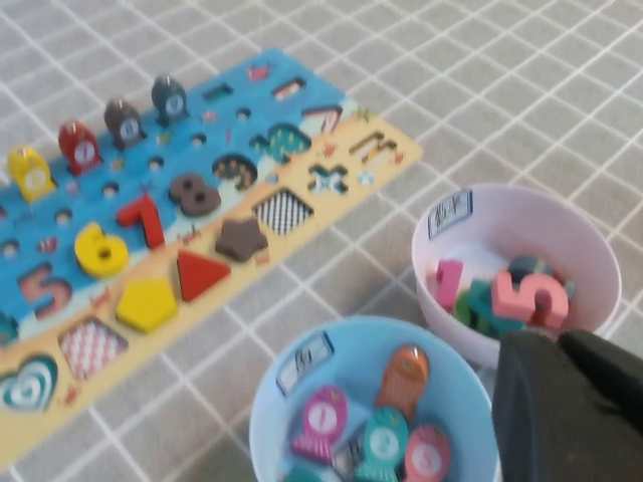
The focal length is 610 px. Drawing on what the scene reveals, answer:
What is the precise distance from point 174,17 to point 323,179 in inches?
9.93

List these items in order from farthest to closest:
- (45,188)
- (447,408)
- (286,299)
1. (45,188)
2. (286,299)
3. (447,408)

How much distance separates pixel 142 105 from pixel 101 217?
0.419 feet

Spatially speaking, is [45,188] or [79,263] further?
[45,188]

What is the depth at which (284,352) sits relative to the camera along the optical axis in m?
0.314

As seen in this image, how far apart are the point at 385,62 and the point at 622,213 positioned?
23.5 cm

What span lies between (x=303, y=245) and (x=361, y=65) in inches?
8.20

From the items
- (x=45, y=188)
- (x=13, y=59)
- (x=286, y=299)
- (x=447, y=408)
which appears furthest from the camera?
(x=13, y=59)

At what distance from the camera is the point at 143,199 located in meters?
0.420

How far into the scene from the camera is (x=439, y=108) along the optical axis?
0.505 m

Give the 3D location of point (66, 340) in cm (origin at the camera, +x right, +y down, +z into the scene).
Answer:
(-15.1, 5.5, 36.1)

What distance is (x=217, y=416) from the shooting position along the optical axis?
34.0 cm

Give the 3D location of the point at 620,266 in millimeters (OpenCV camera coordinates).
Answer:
(196, 13, 408)

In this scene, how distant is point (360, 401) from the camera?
345 millimetres

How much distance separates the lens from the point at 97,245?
0.391m

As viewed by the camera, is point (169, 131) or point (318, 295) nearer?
point (318, 295)

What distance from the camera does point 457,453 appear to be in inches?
12.56

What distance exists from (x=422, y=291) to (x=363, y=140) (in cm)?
17.4

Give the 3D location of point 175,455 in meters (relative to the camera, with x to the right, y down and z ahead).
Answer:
(-0.079, 0.111, 0.327)

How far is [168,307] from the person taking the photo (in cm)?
37.1

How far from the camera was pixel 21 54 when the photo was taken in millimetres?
538
